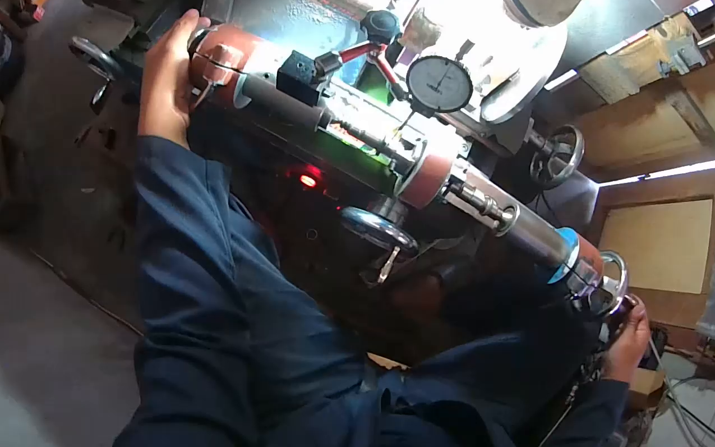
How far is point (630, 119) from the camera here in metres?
0.823

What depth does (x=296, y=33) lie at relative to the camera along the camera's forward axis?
461 mm

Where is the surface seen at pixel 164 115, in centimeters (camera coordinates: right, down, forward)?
(-18.8, -10.5, 28.7)

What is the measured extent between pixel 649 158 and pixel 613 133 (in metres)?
0.185

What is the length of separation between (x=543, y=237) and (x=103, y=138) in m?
1.145

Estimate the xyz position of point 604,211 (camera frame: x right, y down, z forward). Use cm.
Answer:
(106.9, -5.1, 121.7)

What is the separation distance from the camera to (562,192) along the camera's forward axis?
1315 millimetres

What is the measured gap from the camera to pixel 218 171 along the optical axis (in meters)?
0.353

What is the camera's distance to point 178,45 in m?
0.279

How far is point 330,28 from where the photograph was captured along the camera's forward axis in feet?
1.434

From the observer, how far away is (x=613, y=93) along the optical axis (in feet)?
1.931

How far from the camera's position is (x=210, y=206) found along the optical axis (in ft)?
1.087

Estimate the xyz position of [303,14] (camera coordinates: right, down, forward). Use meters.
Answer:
(-0.079, -0.300, 0.428)

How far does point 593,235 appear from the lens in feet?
4.076
